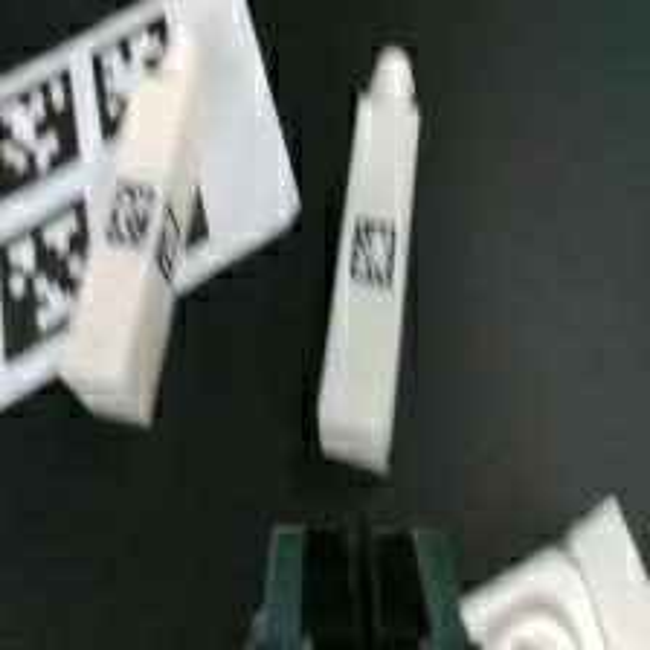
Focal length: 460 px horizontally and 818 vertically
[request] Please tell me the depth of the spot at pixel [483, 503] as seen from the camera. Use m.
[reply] 0.210 m
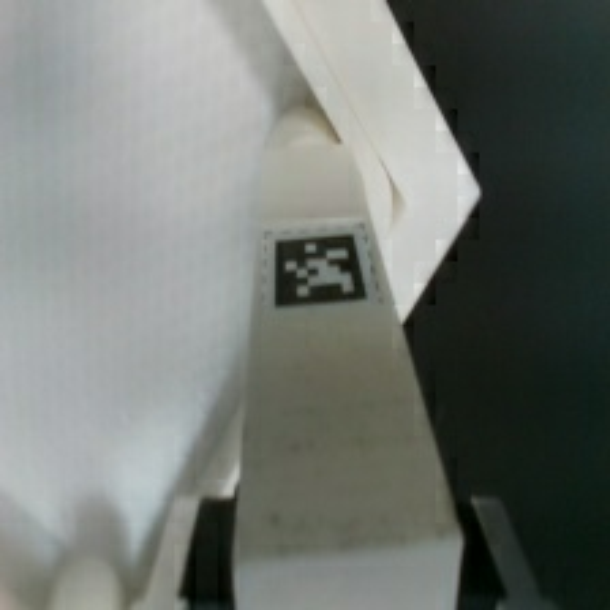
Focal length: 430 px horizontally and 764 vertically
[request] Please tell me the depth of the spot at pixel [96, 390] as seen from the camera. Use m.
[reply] 0.194 m
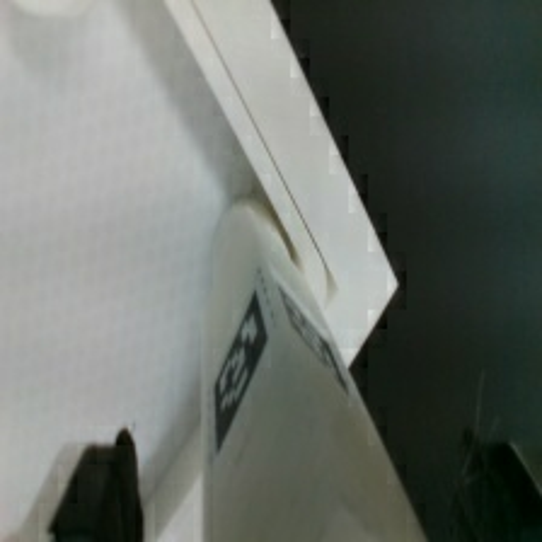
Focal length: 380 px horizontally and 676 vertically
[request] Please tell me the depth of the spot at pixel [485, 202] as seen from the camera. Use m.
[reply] 0.202 m
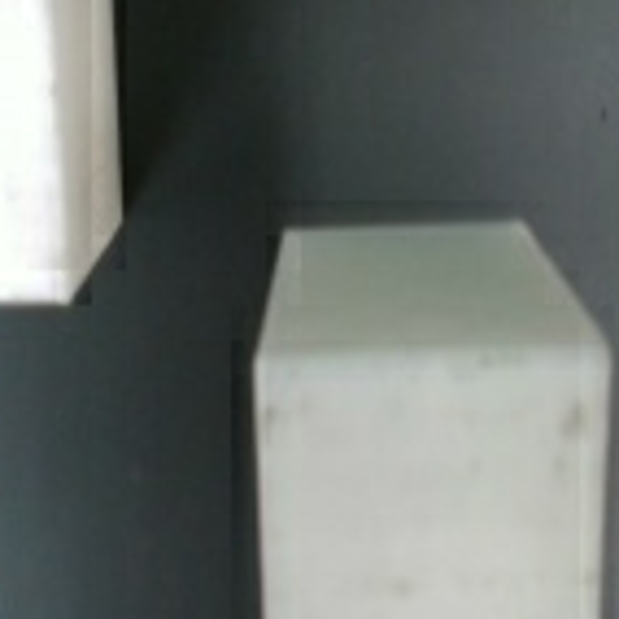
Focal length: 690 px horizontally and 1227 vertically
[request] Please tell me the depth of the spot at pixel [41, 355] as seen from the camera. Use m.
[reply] 0.142 m
